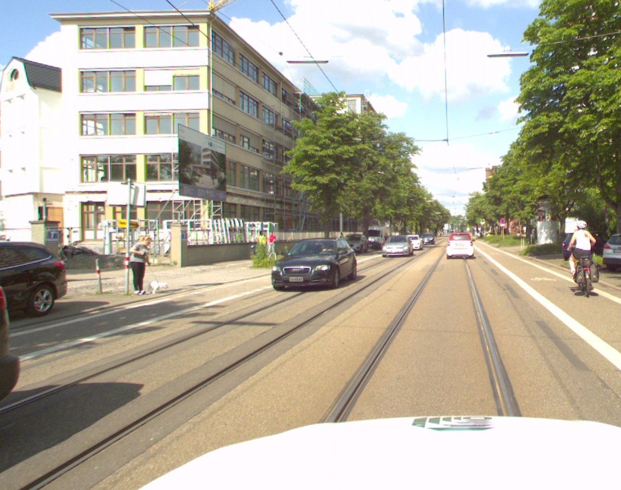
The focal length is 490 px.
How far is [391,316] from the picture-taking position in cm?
894

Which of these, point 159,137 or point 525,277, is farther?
point 159,137

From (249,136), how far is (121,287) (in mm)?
41227

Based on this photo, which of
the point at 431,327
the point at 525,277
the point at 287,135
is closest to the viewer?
the point at 431,327

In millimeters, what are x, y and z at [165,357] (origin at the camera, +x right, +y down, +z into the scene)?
(-1698, 1396, 6966)

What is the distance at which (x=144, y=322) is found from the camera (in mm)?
9921

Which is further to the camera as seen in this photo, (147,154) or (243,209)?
(243,209)

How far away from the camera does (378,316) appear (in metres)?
8.89

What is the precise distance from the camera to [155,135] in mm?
48594

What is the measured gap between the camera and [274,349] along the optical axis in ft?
22.9

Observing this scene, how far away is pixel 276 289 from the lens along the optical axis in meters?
14.6

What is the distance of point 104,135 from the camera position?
50090mm

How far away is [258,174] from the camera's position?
5845 cm

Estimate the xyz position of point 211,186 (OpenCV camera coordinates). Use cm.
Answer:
(-503, -321, 2939)

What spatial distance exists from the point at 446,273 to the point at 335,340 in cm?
1120

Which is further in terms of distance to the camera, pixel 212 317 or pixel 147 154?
pixel 147 154

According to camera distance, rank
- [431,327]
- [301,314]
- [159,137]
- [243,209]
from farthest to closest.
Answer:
[243,209], [159,137], [301,314], [431,327]

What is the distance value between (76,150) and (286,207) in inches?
931

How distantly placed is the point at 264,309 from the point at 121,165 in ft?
140

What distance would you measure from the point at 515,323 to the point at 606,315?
6.60 feet

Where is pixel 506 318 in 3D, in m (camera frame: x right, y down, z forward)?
(3.41, 1.29, 8.04)

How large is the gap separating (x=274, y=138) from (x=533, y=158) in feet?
143

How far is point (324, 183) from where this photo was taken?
31.4 m
